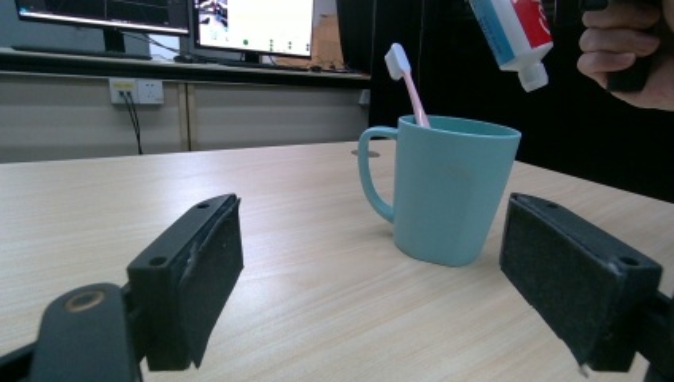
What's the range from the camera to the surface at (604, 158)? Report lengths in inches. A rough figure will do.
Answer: It's roughly 39 inches from the lens.
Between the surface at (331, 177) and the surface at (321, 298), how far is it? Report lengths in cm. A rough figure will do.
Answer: The distance is about 24 centimetres.
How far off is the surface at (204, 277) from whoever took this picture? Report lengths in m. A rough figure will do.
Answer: Approximately 0.07 metres.
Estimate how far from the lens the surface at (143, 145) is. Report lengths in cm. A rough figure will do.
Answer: I'd say 132 centimetres.
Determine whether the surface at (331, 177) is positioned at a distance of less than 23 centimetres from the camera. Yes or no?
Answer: no
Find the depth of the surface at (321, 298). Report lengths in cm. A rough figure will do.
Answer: Close to 21 centimetres.
